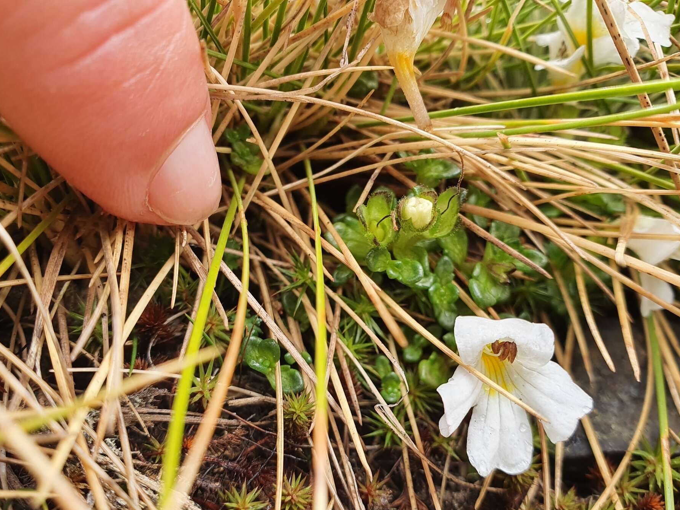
Operator: What's the grasp width for the white flower located at <516, 375> (meters)?
Robot: 0.012 meters
Operator: Please estimate how far the white flower located at <516, 375> lies from the green grass blade located at <664, 446>. Report lengths in meters.
Robot: 0.013 meters
Operator: How far off is the white petal located at <503, 330> from whoever took this picture (meters)?
Robot: 0.052 meters
Operator: How far off is the white flower located at <516, 375> from whoever took this picture (meters)?
Robot: 0.056 meters
